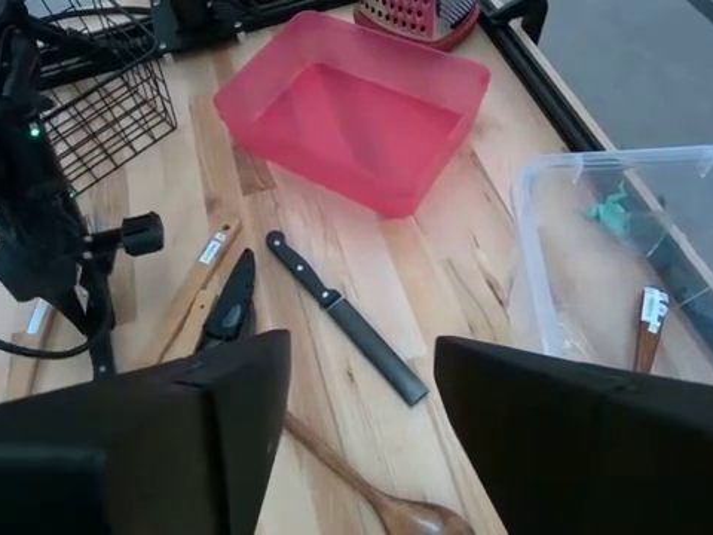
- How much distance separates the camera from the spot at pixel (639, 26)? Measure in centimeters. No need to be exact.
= 192
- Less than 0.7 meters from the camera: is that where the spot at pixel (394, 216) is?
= yes
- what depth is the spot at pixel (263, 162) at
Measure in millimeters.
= 563
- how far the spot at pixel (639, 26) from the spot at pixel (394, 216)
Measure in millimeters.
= 1972
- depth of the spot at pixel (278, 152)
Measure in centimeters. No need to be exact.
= 54
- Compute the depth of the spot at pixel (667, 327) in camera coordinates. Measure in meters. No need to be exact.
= 0.44
